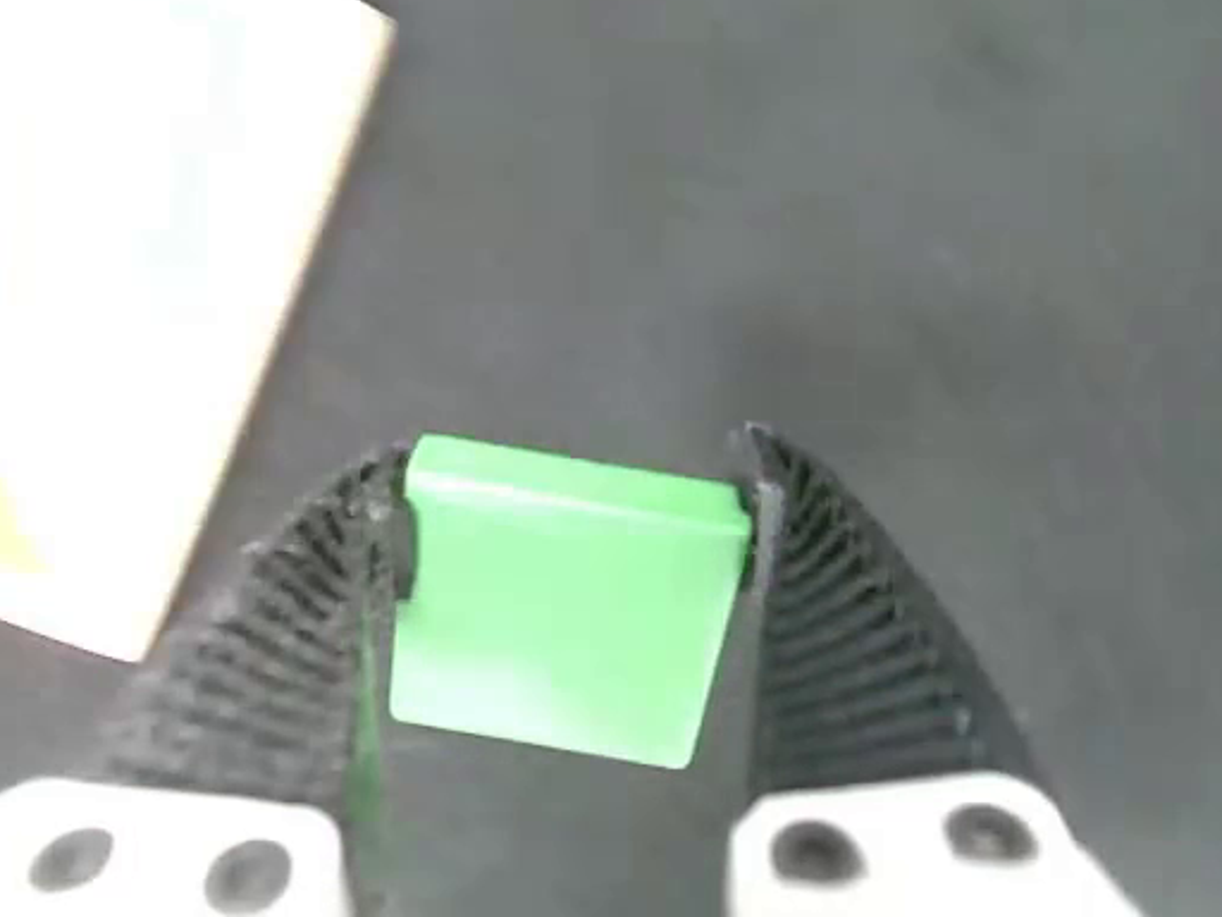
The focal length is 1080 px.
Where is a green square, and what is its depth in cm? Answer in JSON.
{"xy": [562, 624], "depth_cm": 12.4}
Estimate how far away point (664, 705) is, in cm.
13.0
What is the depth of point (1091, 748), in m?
0.23
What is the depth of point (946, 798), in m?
0.08
